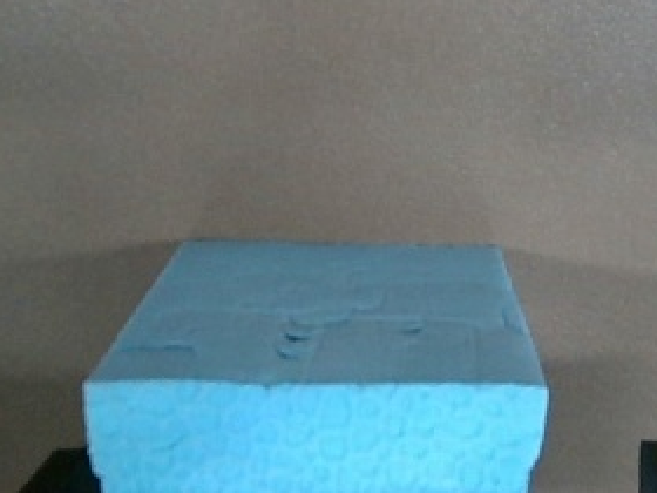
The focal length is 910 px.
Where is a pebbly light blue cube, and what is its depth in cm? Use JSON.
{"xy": [320, 414], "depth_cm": 11.8}
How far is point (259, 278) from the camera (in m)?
0.153
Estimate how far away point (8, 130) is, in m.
0.165
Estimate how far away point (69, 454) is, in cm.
14.3
